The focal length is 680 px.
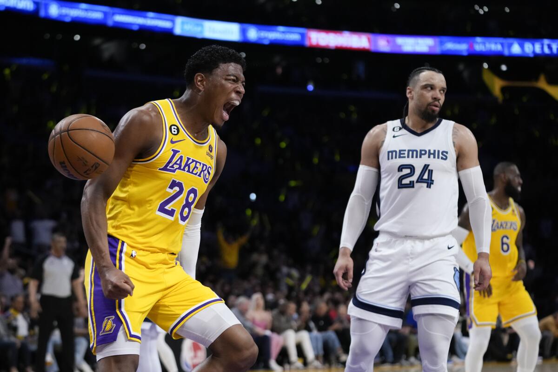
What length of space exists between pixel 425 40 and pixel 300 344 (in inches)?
470

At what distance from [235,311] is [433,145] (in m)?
7.10

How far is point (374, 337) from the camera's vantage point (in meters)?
4.41

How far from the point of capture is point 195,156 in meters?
3.90

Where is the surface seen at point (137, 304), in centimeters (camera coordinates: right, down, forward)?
(-75, 62, 361)

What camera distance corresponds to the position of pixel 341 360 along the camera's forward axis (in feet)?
38.9

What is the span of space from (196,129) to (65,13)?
13655 mm

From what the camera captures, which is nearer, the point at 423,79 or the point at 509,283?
the point at 423,79

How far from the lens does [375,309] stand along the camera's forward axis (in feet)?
14.5

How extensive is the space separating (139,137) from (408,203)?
6.06 ft

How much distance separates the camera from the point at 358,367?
4.43 m

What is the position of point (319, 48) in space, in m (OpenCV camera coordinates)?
(1.19, -4.02, 19.98)

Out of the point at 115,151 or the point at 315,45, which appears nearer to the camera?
the point at 115,151

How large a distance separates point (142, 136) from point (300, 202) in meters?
16.6

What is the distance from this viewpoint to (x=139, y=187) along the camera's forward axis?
3.74 metres

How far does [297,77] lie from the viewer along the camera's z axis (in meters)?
24.7

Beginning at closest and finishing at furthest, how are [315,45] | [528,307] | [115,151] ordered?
[115,151] → [528,307] → [315,45]

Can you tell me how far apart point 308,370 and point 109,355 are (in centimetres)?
788

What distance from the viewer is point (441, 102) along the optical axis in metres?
4.62

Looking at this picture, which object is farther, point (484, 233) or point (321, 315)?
point (321, 315)

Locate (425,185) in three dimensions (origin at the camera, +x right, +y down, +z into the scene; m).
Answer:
(0.96, 0.00, 4.46)

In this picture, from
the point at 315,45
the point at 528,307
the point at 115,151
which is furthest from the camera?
the point at 315,45

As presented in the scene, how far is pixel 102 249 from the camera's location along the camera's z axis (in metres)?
3.50
